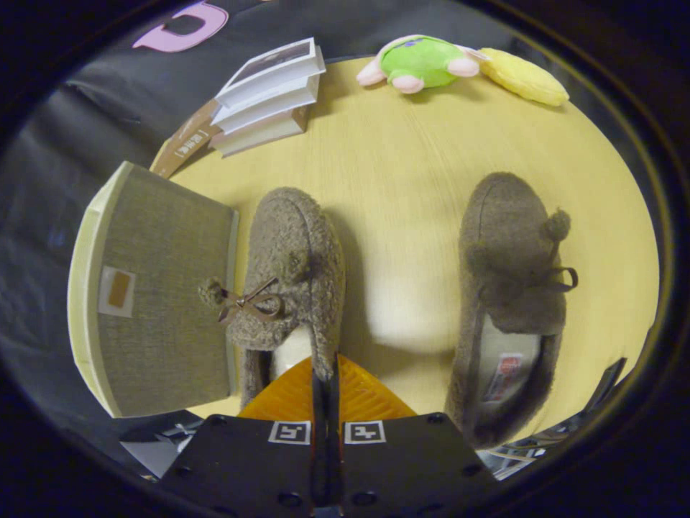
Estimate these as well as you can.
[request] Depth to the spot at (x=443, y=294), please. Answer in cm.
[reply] 19.1cm
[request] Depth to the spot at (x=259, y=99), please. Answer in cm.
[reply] 24.7cm
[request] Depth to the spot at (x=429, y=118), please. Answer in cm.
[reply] 25.4cm
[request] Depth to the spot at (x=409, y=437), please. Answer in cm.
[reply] 5.3cm
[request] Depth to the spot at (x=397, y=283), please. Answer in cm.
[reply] 20.5cm
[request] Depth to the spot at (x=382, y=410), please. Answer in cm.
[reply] 7.8cm
